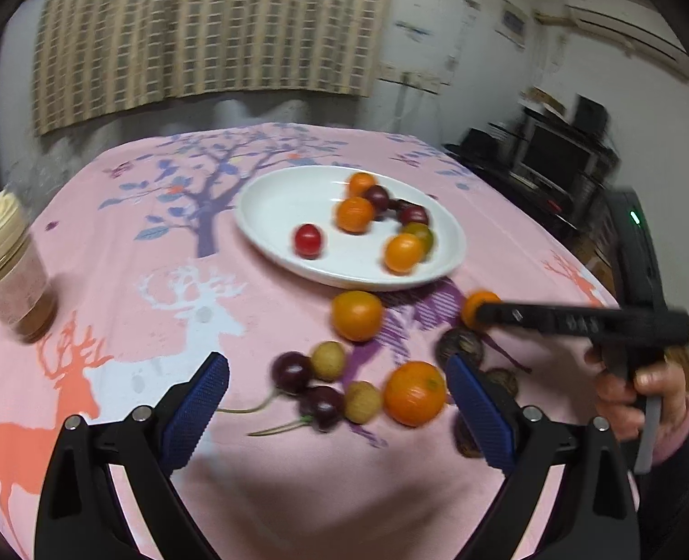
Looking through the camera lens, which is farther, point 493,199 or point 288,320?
point 493,199

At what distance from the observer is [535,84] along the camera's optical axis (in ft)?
3.478

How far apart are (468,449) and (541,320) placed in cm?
9.4

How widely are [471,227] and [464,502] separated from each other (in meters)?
0.361

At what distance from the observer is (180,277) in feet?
0.735

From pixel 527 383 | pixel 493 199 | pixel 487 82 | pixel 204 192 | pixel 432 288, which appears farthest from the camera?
pixel 487 82

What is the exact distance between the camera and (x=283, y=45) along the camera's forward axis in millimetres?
739

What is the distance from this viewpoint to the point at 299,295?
23.3 cm

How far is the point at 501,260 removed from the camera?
0.332 meters

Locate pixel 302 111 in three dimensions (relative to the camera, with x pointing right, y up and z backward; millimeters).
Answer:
(-171, 698, -1002)

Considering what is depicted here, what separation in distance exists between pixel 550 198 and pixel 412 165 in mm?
828

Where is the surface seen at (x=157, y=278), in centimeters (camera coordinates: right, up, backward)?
(-17.3, 0.2, -21.8)

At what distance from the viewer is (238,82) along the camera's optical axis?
799mm

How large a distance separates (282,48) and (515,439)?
1158mm

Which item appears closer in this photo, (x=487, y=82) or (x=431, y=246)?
(x=431, y=246)

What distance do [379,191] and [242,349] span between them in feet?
0.791

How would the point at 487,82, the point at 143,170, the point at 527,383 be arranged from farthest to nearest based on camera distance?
the point at 487,82 → the point at 143,170 → the point at 527,383

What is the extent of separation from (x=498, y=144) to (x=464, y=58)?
506 mm

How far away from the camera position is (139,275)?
0.214 m

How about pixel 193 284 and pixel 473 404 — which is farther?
pixel 193 284

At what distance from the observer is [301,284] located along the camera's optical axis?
241mm

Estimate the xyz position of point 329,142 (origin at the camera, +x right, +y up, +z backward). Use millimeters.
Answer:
(-34, 325, -606)

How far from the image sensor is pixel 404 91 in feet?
3.522
